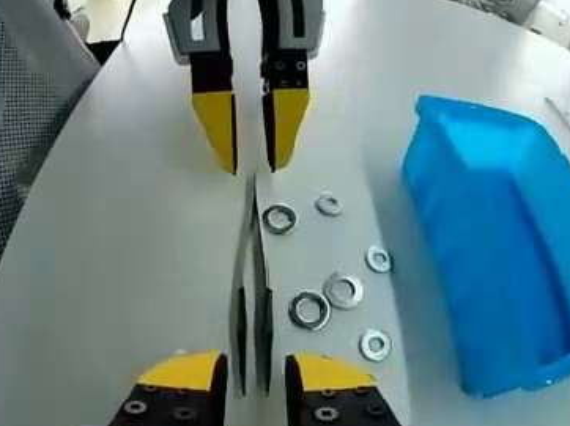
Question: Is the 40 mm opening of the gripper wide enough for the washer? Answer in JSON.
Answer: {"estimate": true}

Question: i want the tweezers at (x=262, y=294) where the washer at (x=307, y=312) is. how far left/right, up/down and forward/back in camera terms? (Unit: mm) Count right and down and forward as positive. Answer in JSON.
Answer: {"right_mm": 21, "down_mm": 7, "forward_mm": -5}

